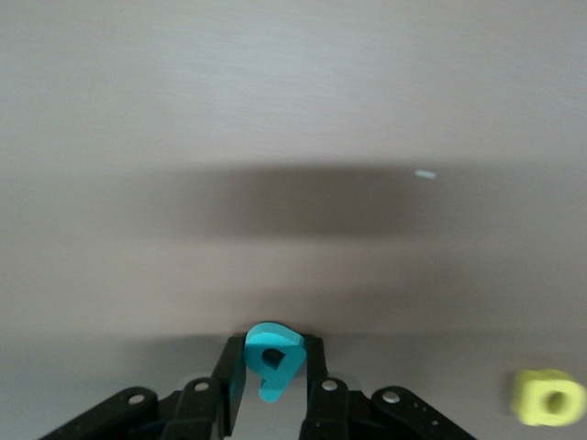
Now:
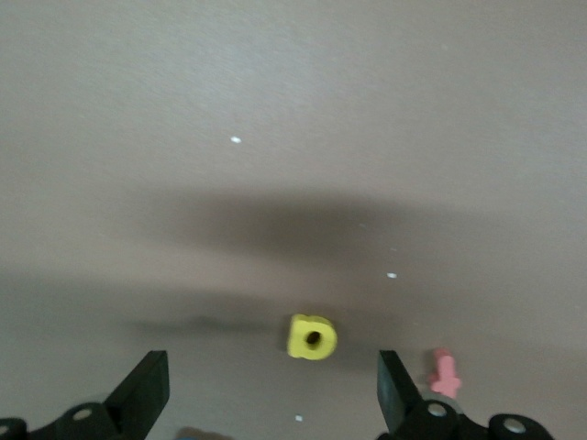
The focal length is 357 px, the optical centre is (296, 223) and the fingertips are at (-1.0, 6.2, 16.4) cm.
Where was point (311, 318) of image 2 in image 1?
[547, 375]
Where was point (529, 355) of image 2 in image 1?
out of view
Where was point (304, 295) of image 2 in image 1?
[529, 345]
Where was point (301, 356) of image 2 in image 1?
[540, 423]
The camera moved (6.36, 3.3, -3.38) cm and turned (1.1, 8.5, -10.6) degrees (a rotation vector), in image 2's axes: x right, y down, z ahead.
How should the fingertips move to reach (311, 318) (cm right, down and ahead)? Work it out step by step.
Same point in image 1: (547, 375)
Lens distortion: small
With the camera's turn undone = (547, 375) rotated by (-1.1, -8.5, 10.6) degrees = (448, 407)
Shift in x = 448 - 311 = 137 px
Pixels from centre = 448 - 296 = 152 px
Depth = (focal length * move right - pixels from centre * move ahead) / shift = (357 * 6.36 - 152 * (-3.38)) / 137 = (2270.52 - (-513.76)) / 137 = 2784.28 / 137 = 20.3 cm
Right of the camera = (x - centre x) * depth / focal length = (311 - 296) * 20.3 / 357 = 0.9 cm
Down from the camera = (y - centre y) * depth / focal length = (318 - 223) * 20.3 / 357 = 5.4 cm
Offset = (right, down, depth) - fingertips = (0.9, 5.4, 20.3) - (-1.0, 6.2, 16.4) = (1.9, -0.8, 3.9) cm
Between the fingers? no
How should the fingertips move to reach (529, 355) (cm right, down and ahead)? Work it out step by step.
Same point in image 1: out of view, so can't triangulate
Estimated depth ≈ 21.9 cm
Right of the camera ≈ 14.5 cm
Down from the camera ≈ 8.2 cm
Offset = (right, down, depth) - fingertips = (14.5, 8.2, 21.9) - (-1.0, 6.2, 16.4) = (15.5, 2.0, 5.5) cm
Between the fingers? no
